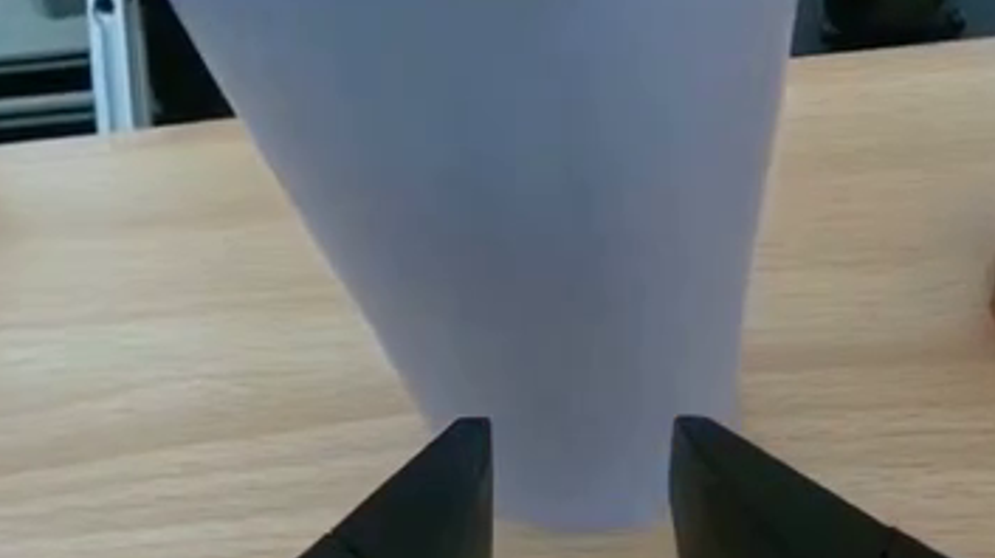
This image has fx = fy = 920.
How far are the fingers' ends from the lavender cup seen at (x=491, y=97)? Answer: about 44mm
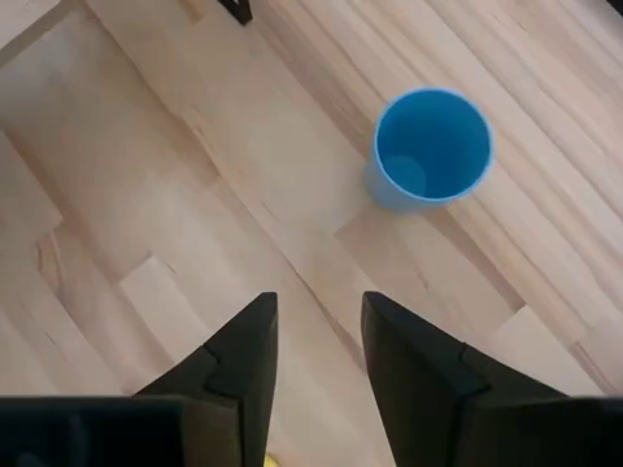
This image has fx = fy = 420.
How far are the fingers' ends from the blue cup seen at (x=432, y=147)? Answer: about 278mm
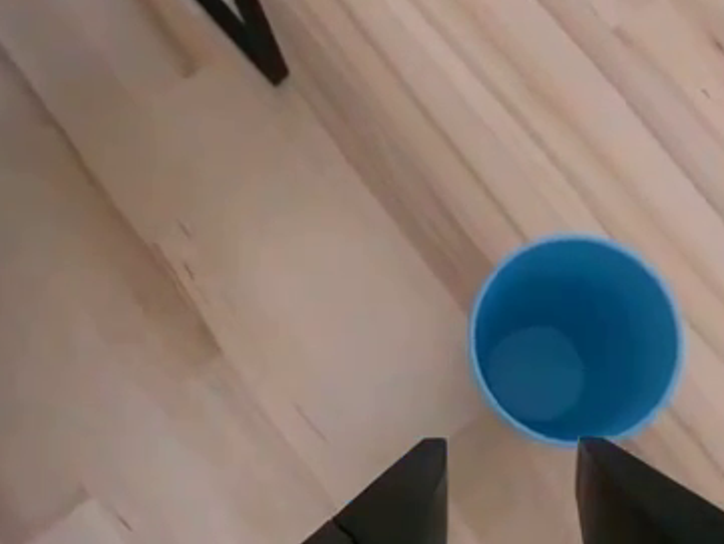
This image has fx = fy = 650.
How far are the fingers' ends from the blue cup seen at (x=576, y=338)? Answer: about 231mm
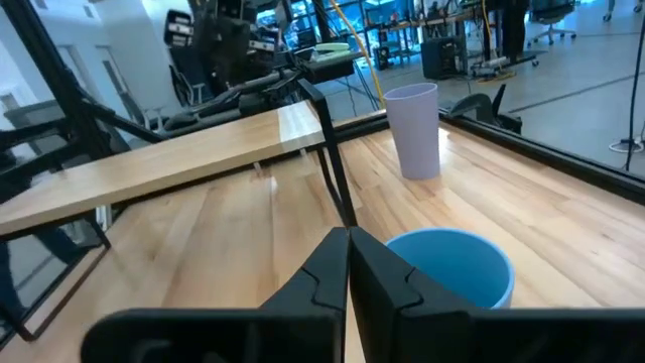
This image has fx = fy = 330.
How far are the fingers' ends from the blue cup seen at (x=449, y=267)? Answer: about 139mm
